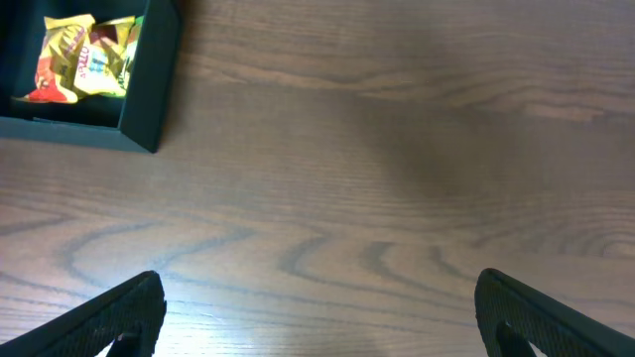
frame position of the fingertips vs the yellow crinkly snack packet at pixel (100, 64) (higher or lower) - Lower
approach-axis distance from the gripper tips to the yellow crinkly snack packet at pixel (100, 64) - 28.8 centimeters
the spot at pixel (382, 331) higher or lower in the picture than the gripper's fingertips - Lower
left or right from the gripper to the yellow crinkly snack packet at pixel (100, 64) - Left
